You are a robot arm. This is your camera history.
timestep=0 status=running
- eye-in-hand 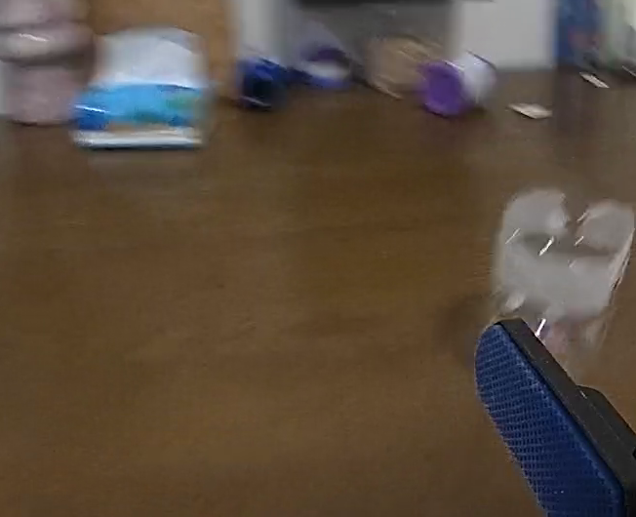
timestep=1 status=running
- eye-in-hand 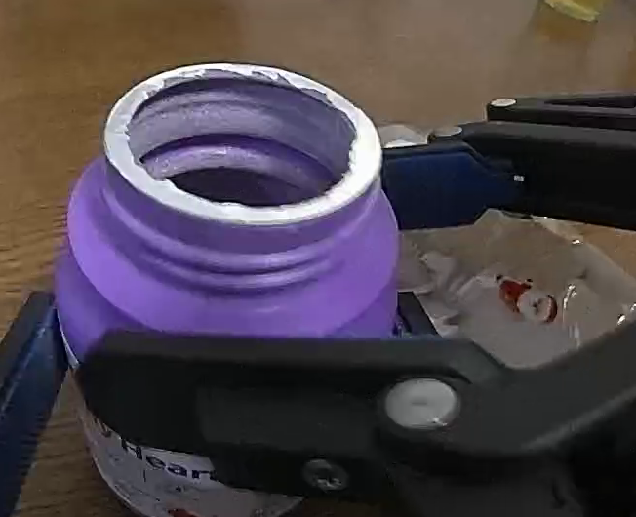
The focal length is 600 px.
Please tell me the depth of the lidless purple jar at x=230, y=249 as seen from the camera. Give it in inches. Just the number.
3.1
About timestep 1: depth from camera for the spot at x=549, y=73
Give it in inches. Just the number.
15.0
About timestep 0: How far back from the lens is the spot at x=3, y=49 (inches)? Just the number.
26.2
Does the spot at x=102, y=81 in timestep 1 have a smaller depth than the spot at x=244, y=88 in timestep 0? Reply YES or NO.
YES.
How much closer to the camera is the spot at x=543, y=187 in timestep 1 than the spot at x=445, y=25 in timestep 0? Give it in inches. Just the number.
28.5
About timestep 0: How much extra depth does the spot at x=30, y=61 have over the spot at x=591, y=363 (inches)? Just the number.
14.6
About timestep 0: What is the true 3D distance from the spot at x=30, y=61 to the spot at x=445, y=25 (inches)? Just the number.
23.8
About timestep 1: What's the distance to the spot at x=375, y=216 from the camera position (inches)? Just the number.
3.9
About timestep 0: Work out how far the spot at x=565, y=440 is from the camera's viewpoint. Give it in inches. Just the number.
3.3
